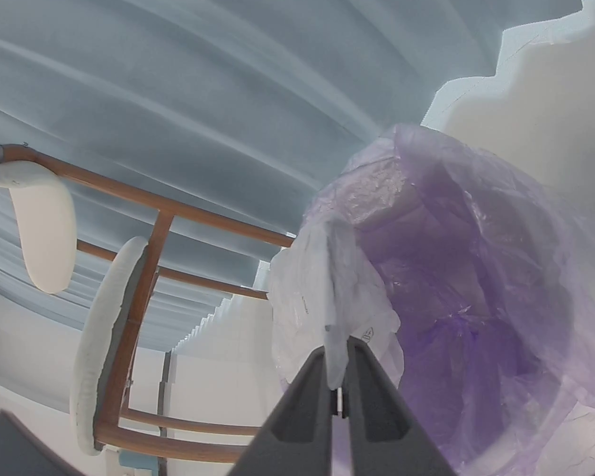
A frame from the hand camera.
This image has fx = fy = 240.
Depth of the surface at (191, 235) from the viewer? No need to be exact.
approx. 72 cm
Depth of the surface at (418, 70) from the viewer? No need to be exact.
approx. 37 cm
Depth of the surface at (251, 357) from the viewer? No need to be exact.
approx. 89 cm
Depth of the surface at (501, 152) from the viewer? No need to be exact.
approx. 29 cm
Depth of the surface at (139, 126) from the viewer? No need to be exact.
approx. 48 cm
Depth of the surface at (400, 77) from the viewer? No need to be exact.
approx. 37 cm
